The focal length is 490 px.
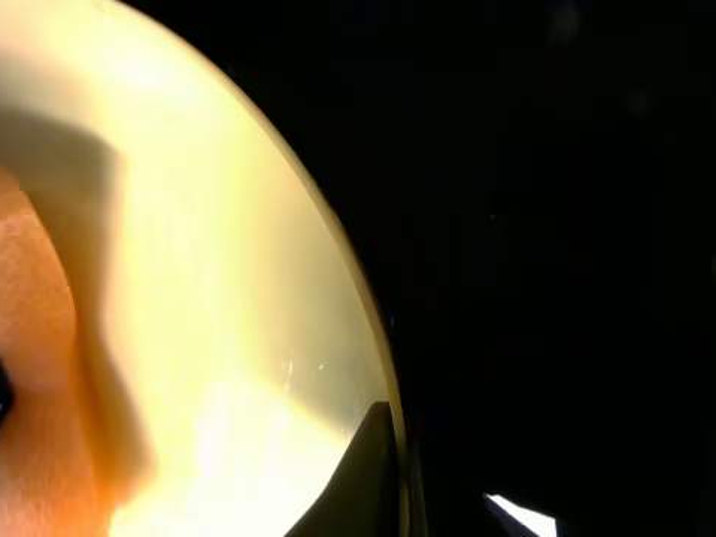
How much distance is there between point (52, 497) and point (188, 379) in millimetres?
46

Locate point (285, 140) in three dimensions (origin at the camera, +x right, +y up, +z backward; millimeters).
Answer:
(-15, 27, -105)

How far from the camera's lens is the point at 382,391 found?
0.10m

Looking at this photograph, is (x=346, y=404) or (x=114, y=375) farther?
(x=114, y=375)

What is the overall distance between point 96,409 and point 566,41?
14.2 centimetres

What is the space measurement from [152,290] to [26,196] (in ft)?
0.14

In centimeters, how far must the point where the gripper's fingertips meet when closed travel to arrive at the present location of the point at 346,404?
1.7

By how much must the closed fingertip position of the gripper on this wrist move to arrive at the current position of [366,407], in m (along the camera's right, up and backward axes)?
(-0.006, 0.004, -0.011)

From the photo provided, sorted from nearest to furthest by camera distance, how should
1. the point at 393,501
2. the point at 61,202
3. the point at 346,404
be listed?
the point at 393,501, the point at 346,404, the point at 61,202

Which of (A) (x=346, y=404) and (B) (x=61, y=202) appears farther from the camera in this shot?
(B) (x=61, y=202)

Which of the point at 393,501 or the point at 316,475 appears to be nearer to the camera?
the point at 393,501

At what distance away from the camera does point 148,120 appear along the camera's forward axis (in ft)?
0.39

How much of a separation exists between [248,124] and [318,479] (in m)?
0.08

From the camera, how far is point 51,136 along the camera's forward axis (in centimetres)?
12.9

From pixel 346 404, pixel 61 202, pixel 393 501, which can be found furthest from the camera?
pixel 61 202

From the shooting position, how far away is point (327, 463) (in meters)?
0.11

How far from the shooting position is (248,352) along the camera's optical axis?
11.8cm

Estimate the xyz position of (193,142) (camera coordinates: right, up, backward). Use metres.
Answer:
(-0.038, 0.029, -0.115)

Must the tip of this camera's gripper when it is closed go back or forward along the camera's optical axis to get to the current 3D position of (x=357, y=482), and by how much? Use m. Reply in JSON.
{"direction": "back", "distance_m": 0.027}

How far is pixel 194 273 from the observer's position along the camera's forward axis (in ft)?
0.40

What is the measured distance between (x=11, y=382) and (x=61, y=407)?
0.043 feet

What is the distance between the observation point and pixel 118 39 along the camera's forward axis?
4.48 inches

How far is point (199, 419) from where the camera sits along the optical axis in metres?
0.13

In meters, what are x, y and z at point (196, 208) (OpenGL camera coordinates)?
(-0.038, 0.014, -0.118)

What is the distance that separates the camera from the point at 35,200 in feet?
0.44

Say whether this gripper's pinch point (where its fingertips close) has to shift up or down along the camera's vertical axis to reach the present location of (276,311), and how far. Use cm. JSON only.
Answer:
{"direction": "up", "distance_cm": 2.5}
